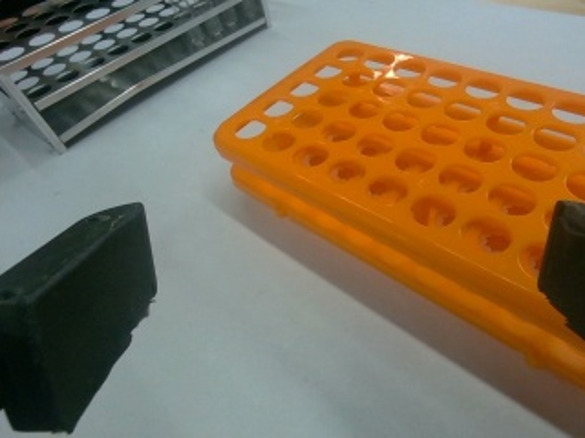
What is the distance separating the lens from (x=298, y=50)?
14.75 inches

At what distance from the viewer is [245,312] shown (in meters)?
0.200

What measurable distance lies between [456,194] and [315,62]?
14.1cm

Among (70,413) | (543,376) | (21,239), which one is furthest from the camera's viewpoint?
(21,239)

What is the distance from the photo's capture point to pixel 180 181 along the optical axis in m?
0.278

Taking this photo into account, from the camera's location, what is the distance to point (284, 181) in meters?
0.194

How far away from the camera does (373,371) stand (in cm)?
16.8

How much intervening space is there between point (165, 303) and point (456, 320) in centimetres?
14.5

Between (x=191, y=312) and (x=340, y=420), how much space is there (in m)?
0.092

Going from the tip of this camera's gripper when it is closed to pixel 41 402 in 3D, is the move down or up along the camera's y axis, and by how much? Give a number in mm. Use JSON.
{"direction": "down", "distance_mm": 22}

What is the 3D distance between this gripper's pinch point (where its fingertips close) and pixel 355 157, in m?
0.084

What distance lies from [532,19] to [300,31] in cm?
21.4

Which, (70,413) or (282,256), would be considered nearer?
(70,413)

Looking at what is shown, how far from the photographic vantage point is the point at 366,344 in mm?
177

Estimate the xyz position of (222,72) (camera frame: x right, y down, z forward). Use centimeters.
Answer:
(-6.4, -13.6, 37.1)

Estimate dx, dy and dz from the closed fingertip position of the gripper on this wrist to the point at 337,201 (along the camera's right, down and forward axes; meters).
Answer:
(0.004, -0.014, 0.062)

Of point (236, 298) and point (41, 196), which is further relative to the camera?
point (41, 196)

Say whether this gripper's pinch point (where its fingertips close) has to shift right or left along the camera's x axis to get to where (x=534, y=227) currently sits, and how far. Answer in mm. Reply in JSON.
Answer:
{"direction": "right", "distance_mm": 75}

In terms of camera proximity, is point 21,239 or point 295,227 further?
point 21,239

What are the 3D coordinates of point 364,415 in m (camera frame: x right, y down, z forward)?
(0.029, 0.079, 0.158)

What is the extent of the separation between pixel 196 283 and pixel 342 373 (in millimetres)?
93

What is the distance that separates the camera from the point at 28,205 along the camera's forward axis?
0.957 ft

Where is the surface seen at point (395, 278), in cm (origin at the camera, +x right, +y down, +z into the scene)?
(4.7, 2.7, 17.8)

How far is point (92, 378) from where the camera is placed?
7.1cm

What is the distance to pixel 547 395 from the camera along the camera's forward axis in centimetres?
14.8

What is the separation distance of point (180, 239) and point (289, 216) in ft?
0.239

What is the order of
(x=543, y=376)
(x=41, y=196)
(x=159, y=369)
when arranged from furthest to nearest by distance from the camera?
1. (x=41, y=196)
2. (x=159, y=369)
3. (x=543, y=376)
